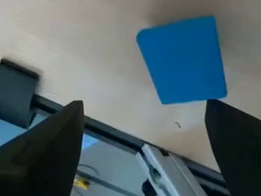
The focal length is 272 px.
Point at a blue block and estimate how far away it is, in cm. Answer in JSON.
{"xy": [183, 58], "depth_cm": 10.7}
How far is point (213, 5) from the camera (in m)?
0.113
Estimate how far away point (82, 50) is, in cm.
14.5
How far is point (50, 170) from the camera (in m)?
0.070
